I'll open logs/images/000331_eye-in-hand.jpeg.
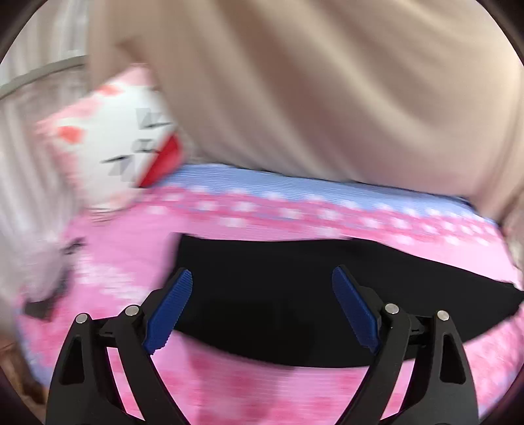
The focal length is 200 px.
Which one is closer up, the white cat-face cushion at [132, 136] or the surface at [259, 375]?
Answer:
the surface at [259, 375]
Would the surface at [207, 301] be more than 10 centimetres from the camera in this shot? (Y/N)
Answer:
Y
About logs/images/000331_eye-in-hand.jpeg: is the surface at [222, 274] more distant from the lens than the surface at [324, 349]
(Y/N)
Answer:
Y
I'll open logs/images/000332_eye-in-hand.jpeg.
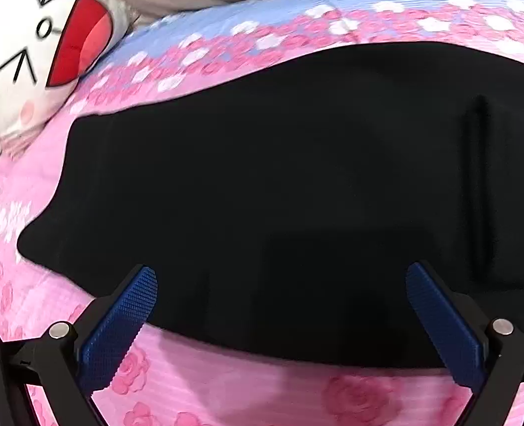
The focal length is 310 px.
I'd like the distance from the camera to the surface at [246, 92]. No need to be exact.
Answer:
approx. 23 centimetres
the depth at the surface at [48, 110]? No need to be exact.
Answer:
approx. 42 centimetres
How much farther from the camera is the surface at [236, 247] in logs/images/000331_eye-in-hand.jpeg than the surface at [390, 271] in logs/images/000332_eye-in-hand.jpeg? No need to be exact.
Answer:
20 centimetres
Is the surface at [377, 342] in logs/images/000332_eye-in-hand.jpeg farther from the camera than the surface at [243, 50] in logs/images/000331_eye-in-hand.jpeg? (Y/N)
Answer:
N
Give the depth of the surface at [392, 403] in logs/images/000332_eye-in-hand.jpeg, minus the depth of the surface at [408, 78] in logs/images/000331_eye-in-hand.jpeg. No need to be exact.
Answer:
-12 centimetres
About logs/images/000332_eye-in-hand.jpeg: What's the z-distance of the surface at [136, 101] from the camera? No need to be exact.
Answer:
approx. 34 centimetres
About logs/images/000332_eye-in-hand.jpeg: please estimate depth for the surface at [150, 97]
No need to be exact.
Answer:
approx. 33 centimetres
